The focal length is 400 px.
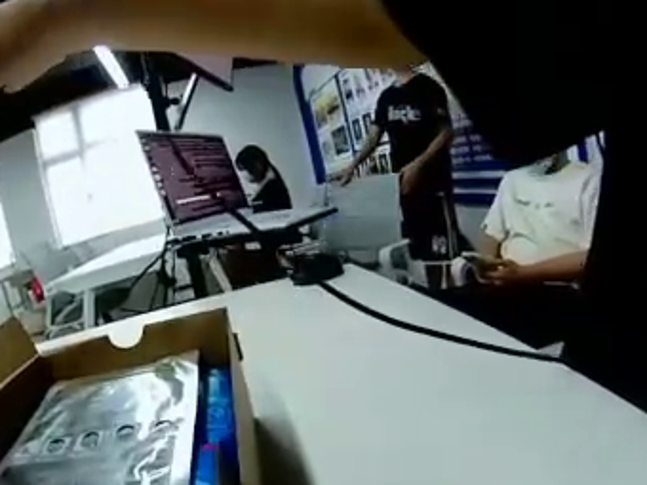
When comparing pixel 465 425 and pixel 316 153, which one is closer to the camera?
pixel 465 425

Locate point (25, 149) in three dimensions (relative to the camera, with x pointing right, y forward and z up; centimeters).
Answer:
(-317.1, 349.7, 125.3)

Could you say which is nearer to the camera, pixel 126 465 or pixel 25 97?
pixel 126 465

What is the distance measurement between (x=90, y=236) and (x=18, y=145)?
1.44 m

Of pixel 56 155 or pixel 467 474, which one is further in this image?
pixel 56 155

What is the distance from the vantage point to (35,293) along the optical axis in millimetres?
3437

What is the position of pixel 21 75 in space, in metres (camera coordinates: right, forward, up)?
(-0.164, 0.172, 0.112)

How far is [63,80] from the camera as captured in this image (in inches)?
128.86

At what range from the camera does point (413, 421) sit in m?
0.26

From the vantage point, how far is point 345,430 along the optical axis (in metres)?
0.26

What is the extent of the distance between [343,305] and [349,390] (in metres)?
0.23

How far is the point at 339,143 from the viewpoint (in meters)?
3.86

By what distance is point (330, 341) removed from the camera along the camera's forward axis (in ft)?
1.39

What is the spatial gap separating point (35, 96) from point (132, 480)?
15.042ft

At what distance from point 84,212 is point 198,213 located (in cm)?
369.5

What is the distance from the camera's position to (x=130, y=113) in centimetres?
387.8

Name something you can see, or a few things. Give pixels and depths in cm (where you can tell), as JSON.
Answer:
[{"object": "white table", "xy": [520, 480], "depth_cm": 17.8}, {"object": "black cable", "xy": [410, 328]}, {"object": "packet", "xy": [92, 451], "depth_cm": 15.1}, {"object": "laptop", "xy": [196, 179], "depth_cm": 90.4}]

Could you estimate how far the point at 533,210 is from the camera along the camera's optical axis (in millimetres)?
1035
